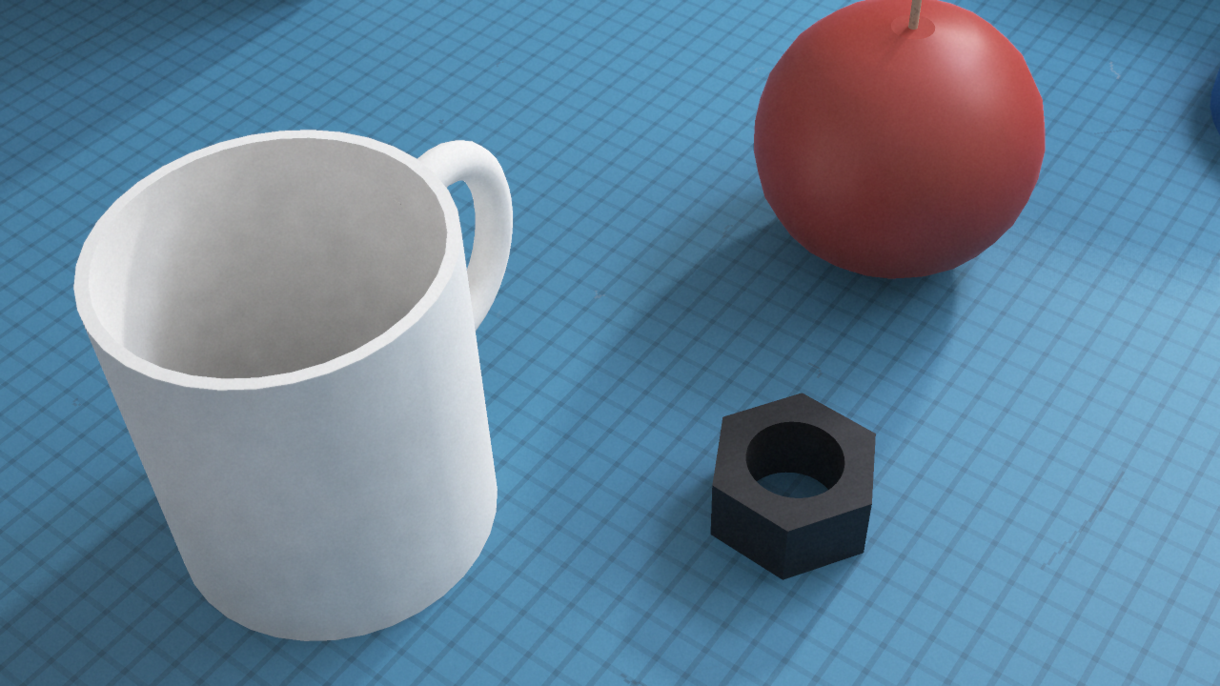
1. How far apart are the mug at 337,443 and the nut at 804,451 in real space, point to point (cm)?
12.9 centimetres.
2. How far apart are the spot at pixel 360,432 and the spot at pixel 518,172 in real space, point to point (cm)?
18.5 centimetres.
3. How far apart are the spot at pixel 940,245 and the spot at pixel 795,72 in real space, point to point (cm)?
6.2 centimetres.
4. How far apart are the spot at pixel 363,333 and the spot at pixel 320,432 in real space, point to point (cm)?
9.1 centimetres.
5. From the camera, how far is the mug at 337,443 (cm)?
29.4 centimetres.
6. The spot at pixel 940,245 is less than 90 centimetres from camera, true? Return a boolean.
True
